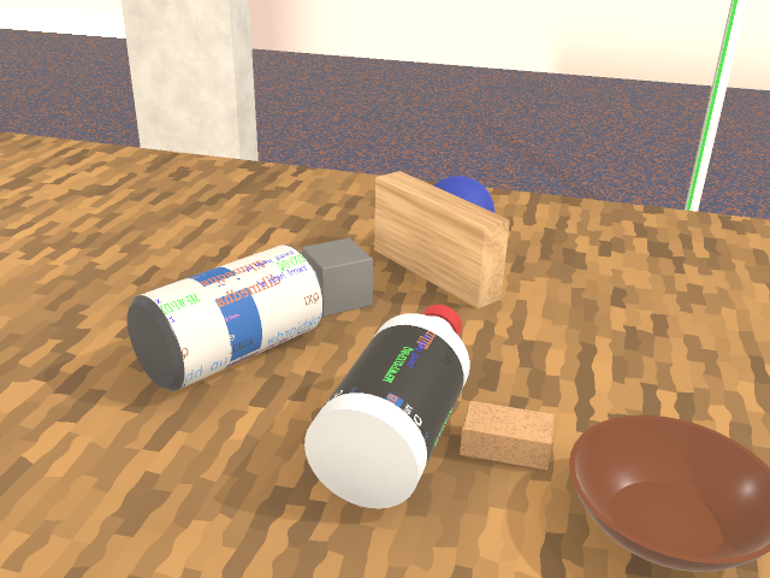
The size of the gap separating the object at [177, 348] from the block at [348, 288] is 20 mm.
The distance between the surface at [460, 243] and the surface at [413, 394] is 220 mm.
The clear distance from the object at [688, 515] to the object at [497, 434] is 18 mm.
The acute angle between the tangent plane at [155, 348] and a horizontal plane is 90°.
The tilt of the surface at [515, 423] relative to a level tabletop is 0°.
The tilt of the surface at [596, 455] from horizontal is 56°.
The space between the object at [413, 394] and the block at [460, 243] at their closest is 85 mm.
